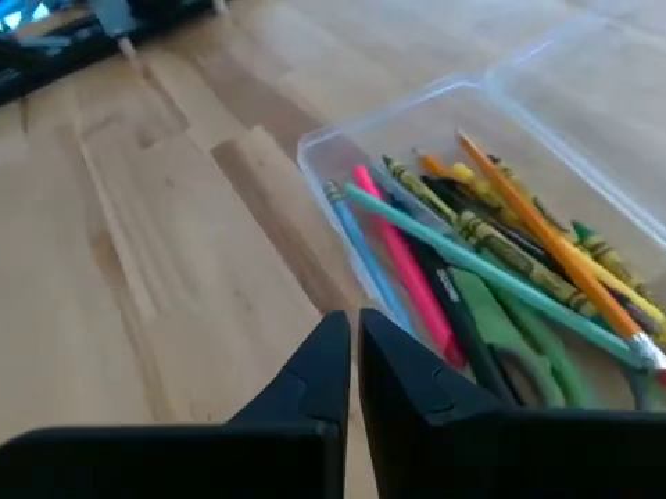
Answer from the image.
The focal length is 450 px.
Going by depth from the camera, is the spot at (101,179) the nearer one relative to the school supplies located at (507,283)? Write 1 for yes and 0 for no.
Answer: 0
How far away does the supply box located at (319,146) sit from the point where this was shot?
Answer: 32.2 centimeters
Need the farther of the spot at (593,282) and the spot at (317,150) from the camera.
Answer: the spot at (317,150)
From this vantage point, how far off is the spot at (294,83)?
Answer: 37.3 centimeters
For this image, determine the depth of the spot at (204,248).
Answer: 28.1 centimeters
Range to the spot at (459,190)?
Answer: 26.8 centimeters
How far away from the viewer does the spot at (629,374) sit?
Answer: 19.6 centimeters
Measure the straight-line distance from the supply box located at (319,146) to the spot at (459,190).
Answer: 10.6 centimeters
